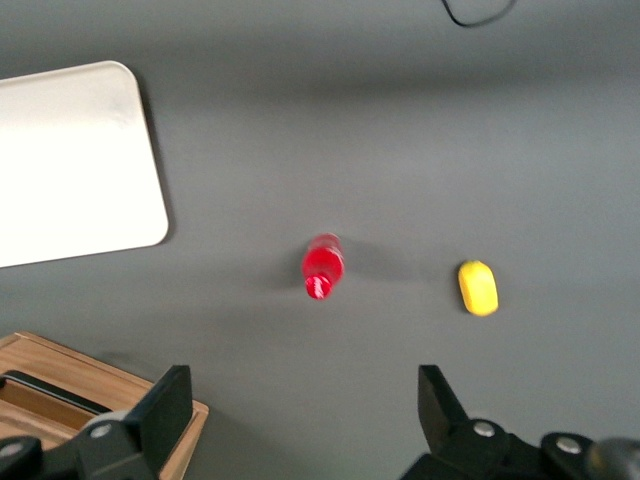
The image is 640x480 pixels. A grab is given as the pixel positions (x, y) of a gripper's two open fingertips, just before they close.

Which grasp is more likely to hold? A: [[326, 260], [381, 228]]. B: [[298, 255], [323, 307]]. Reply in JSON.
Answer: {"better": "B", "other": "misses"}

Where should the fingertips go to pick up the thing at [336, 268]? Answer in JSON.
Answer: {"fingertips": [[286, 277], [353, 269]]}

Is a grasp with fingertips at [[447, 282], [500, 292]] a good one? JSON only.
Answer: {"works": true}

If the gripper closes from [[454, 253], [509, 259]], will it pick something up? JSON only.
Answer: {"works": false, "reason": "slips"}

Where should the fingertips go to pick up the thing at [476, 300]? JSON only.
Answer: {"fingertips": [[447, 289], [501, 282]]}

